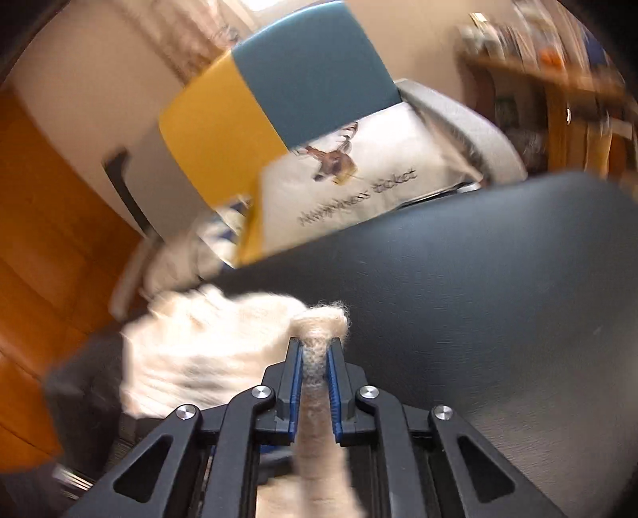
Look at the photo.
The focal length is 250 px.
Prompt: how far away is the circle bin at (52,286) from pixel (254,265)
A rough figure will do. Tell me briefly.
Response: I can't spot any circle bin.

Prompt: Estimate depth: the sweater at (319,351). A rough figure will do. Tell me briefly.
Response: Roughly 112 millimetres.

